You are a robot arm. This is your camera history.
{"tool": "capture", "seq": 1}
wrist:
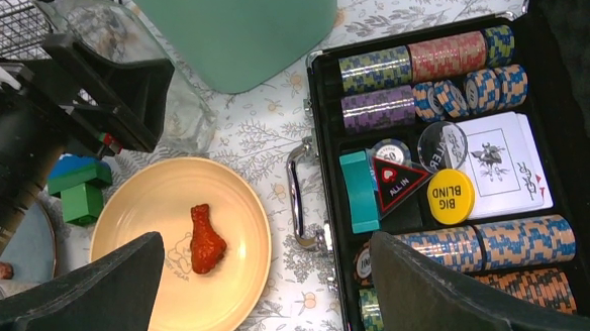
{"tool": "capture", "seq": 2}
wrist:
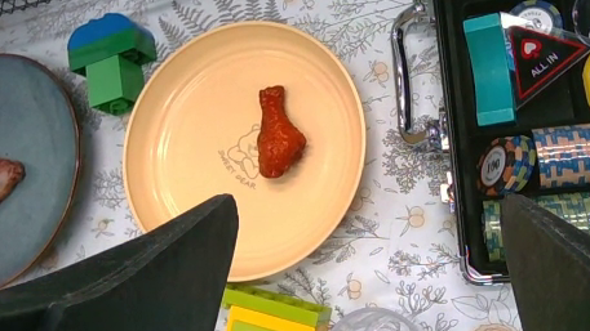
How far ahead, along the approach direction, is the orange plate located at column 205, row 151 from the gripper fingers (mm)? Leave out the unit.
176
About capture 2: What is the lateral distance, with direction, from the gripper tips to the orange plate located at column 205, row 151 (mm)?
left 134
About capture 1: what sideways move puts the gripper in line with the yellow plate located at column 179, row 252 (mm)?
left 95
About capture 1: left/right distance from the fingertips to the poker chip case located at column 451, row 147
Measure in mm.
right 169
